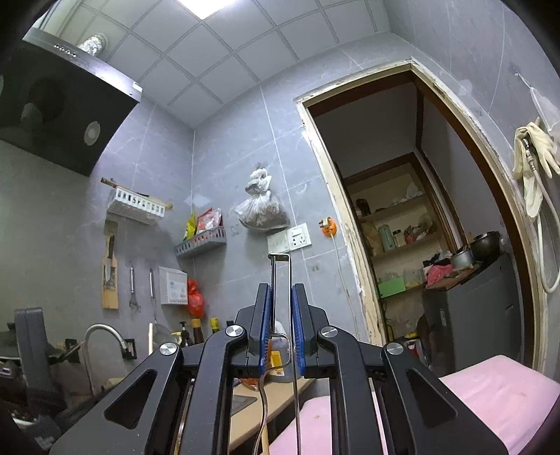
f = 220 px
The additional distance from the camera to the point at [382, 178], beyond the point at [218, 127], is 2.4 ft.
The additional distance from the camera to the point at [167, 91], beyond the point at [328, 265], is 1.0 ft.
The estimated distance from the point at [328, 265] to the point at [167, 91] is 4.5 ft.
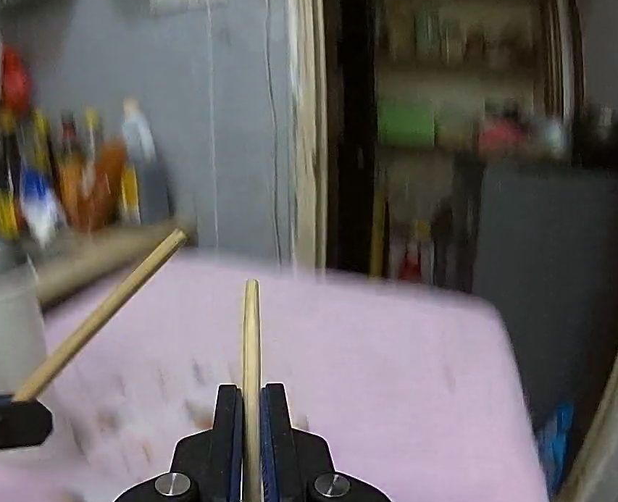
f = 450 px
The additional distance from the camera to the point at [408, 147], beyond the point at [92, 411], is 5.6 ft.
The estimated distance from the point at [49, 138] to the point at [210, 206] is 1.5 ft.
